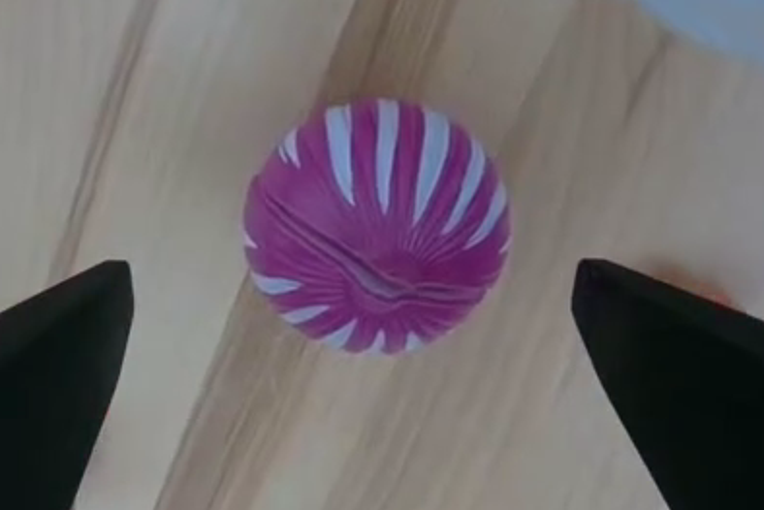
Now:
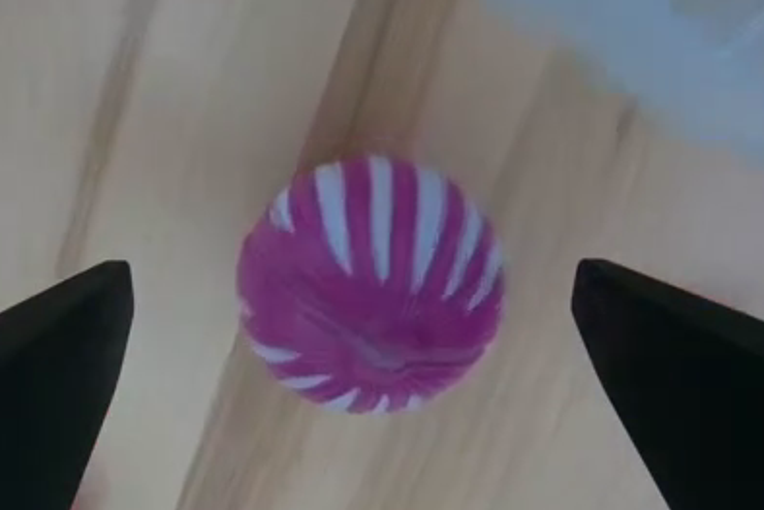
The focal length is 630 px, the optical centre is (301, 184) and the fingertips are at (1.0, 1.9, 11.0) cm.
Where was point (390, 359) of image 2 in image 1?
[391, 291]
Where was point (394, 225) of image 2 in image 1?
[398, 161]
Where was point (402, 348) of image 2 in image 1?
[403, 281]
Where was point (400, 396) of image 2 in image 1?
[399, 333]
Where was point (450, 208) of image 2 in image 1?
[455, 148]
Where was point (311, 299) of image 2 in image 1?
[314, 230]
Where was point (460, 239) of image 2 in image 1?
[464, 179]
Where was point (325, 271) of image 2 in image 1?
[329, 203]
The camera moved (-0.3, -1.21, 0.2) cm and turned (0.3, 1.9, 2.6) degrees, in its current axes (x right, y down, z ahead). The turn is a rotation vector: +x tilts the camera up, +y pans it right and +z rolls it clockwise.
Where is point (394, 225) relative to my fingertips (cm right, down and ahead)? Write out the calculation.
Match in image 1: (398, 161)
Lens distortion: small
With the camera's turn undone = (398, 161) rotated by (-0.3, -1.9, -2.6) degrees = (376, 161)
Shift in y = 161 − 225 = -64 px
Pixels from centre = 161 − 184 = -23 px
Depth = (focal length × move down − pixels from centre × move ahead) ÷ shift = (630 × (-1.21) − (-23) × 0.2) ÷ (-64) = (-762.3 − (-4.6)) ÷ (-64) = -757.7 ÷ (-64) = 11.8 cm
Right of the camera = (x − centre x) × depth ÷ focal length = (394 − 301) × 11.8 ÷ 630 = 1.7 cm
Down from the camera = (y − centre y) × depth ÷ focal length = (225 − 184) × 11.8 ÷ 630 = 0.8 cm
Offset = (right, down, depth) − fingertips = (1.7, 0.8, 11.8) − (1.0, 1.9, 11.0) = (0.7, -1.1, 0.8) cm
Would the fingertips close on that exact spot? maybe
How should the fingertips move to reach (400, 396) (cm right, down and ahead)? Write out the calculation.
Match in image 1: (399, 333)
Lens distortion: small
With the camera's turn undone = (399, 333) rotated by (-0.3, -1.9, -2.6) degrees = (385, 332)
Shift in y = 332 − 396 = -64 px
Pixels from centre = 332 − 184 = 148 px
Depth = (focal length × move down − pixels from centre × move ahead) ÷ shift = (630 × (-1.21) − 148 × 0.2) ÷ (-64) = (-762.3 − 29.6) ÷ (-64) = -791.9 ÷ (-64) = 12.4 cm
Right of the camera = (x − centre x) × depth ÷ focal length = (400 − 301) × 12.4 ÷ 630 = 1.9 cm
Down from the camera = (y − centre y) × depth ÷ focal length = (396 − 184) × 12.4 ÷ 630 = 4.2 cm
Offset = (right, down, depth) − fingertips = (1.9, 4.2, 12.4) − (1.0, 1.9, 11.0) = (0.9, 2.3, 1.4) cm
Would the fingertips close on that exact spot? no
